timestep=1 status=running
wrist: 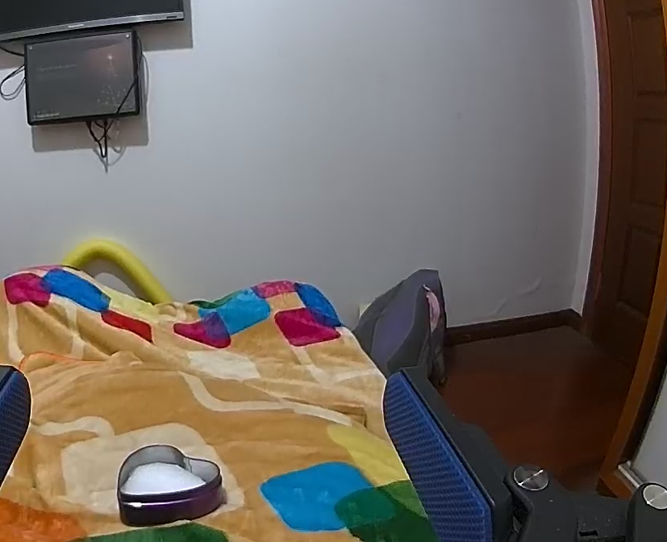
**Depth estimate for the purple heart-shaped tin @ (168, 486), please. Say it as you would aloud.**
forty-two centimetres

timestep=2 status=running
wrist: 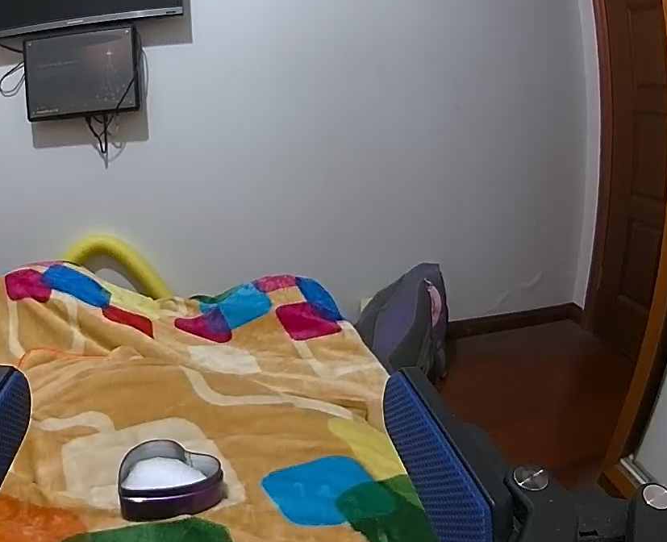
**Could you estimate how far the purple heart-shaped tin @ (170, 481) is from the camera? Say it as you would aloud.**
forty-three centimetres

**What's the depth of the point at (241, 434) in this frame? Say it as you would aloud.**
fifty-four centimetres

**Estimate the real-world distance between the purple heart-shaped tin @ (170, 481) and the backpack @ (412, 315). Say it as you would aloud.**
one hundred thirty centimetres

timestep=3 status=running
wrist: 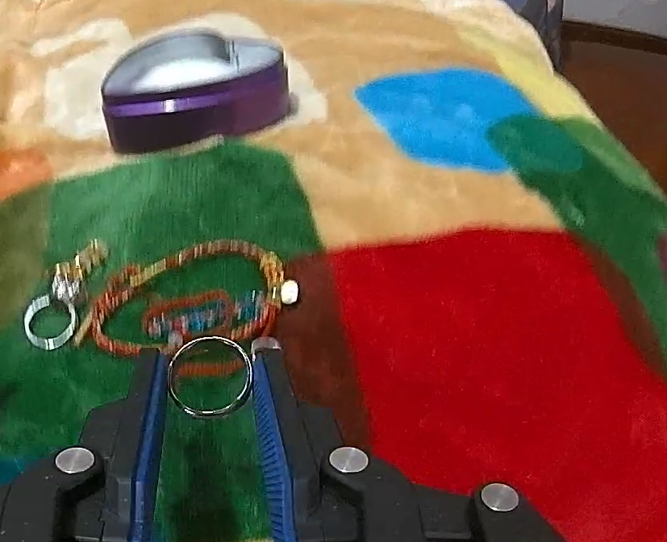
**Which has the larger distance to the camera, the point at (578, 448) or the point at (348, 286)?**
the point at (348, 286)

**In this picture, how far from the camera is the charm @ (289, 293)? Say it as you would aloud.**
seventeen centimetres

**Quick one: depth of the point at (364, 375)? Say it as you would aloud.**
fifteen centimetres

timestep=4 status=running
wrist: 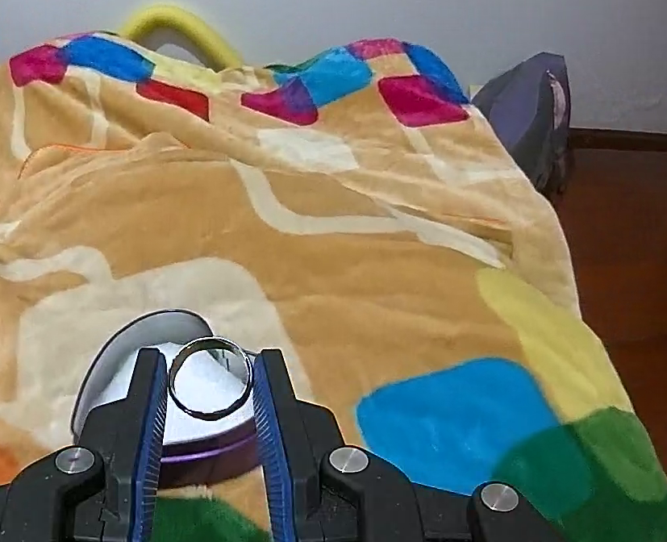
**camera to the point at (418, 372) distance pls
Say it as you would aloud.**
twenty-seven centimetres

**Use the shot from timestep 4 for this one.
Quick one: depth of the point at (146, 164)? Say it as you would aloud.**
thirty-eight centimetres

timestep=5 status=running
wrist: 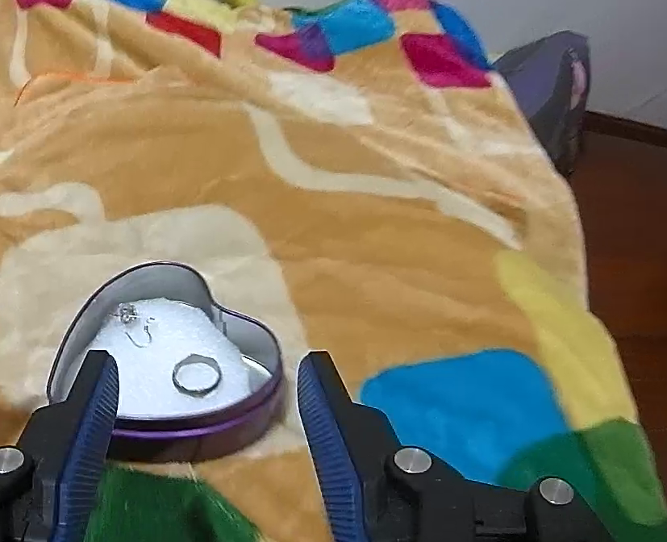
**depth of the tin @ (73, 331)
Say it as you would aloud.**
twenty centimetres

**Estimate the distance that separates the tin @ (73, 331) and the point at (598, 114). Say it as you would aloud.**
one hundred eighty-four centimetres

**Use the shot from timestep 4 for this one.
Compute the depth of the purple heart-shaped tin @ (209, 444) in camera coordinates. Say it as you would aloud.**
twenty centimetres

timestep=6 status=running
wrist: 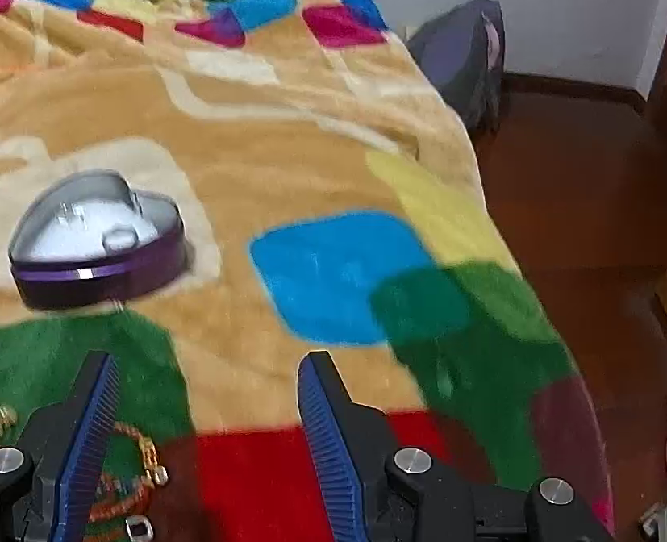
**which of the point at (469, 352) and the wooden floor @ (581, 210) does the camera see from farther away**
the wooden floor @ (581, 210)

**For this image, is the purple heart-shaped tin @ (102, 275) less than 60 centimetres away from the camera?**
yes

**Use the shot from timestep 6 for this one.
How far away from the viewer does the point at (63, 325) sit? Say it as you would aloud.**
twenty-four centimetres

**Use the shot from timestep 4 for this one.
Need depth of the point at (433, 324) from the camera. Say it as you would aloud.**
twenty-nine centimetres

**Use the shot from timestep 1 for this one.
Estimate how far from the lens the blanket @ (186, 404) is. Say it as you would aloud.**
fifty-seven centimetres

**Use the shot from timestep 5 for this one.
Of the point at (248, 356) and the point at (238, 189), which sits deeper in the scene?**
the point at (238, 189)

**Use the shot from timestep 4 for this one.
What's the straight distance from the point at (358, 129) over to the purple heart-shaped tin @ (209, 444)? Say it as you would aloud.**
fifty-four centimetres

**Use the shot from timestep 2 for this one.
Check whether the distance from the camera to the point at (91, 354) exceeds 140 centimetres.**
no

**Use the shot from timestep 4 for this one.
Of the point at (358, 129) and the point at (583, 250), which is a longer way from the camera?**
the point at (583, 250)

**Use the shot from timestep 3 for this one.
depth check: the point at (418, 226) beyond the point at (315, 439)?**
yes

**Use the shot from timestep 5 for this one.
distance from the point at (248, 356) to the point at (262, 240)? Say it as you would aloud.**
nine centimetres

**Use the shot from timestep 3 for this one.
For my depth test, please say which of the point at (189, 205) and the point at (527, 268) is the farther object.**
the point at (189, 205)

